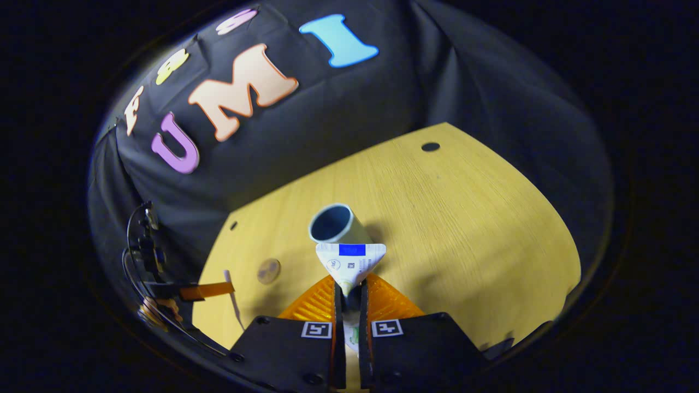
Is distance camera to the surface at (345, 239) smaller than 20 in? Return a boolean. true
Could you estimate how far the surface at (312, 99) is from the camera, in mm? approx. 440 mm
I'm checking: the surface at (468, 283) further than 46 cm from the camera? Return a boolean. false
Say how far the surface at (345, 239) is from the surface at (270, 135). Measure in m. approx. 0.476 m
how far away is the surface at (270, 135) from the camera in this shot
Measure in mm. approx. 498 mm
